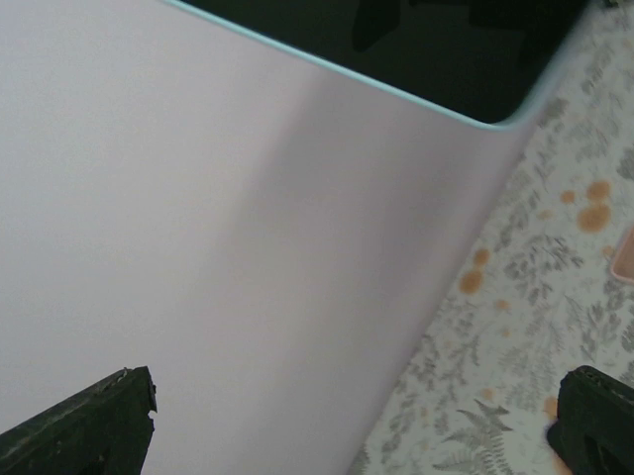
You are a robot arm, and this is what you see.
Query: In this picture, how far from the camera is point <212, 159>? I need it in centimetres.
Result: roughly 46.1 centimetres
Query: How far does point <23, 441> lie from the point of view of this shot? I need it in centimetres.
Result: roughly 6.5 centimetres
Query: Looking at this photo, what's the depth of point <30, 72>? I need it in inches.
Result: roughly 15.3 inches
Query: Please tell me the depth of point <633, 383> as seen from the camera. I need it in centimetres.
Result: roughly 38.6 centimetres
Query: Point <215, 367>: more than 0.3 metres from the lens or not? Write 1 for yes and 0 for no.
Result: 1
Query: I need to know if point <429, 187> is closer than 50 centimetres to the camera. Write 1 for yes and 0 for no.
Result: 0
